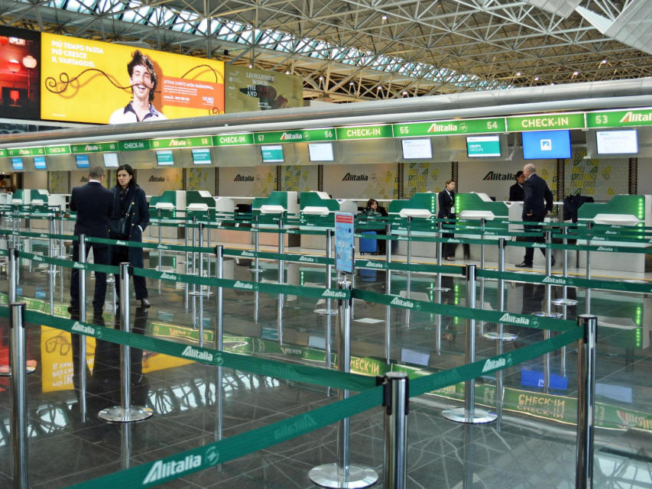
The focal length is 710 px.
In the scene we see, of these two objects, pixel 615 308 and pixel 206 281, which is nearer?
pixel 206 281

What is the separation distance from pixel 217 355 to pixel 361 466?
1357 mm

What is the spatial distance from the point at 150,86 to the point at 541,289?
49.1 ft

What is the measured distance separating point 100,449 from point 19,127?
3404 cm

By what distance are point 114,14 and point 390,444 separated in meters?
27.6

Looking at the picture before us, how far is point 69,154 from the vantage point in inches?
979

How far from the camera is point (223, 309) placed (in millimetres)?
8889

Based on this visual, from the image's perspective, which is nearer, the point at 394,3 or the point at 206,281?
the point at 206,281

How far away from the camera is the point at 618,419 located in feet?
15.0

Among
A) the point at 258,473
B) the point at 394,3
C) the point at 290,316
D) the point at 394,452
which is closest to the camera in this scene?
the point at 394,452

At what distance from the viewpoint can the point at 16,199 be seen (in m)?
26.6

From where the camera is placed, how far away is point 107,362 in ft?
19.7

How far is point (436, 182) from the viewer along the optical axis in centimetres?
1697

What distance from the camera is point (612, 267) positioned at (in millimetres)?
12641

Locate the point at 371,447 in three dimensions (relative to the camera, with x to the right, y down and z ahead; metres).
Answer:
(0.26, 1.16, 4.07)

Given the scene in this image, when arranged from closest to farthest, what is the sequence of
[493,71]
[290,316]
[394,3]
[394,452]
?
[394,452]
[290,316]
[394,3]
[493,71]

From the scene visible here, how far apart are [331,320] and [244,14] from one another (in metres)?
22.8

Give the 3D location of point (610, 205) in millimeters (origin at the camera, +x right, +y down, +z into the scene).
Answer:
(5047, -699, 12696)

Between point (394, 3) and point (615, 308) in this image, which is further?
point (394, 3)

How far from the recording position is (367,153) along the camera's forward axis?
16220 millimetres

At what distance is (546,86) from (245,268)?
6.35 meters

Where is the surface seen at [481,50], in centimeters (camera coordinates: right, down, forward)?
(703, -873, 3223)

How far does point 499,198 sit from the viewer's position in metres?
16.1
